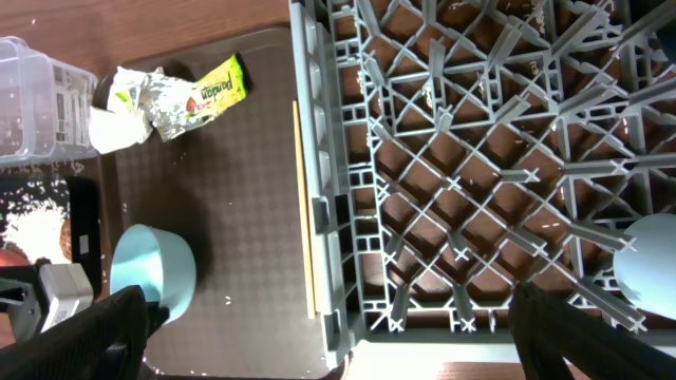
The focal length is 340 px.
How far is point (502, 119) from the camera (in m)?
0.31
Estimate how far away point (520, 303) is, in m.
0.09
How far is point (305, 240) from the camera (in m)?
0.38
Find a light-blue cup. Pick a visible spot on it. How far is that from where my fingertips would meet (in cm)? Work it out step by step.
Where the fingertips would meet: pixel (334, 314), depth ≈ 9.5 cm
Light-blue cup: pixel (153, 260), depth ≈ 38.2 cm
Ahead = object depth - fingertip depth = 38.2 - 9.5 = 28.7 cm
Right of the fingertips ≈ -20.3 cm
Down from the fingertips ≈ 4.6 cm
Straight-line distance = √(ahead² + right² + down²) = √(28.7² + (-20.3)² + 4.6²) = 35.5 cm
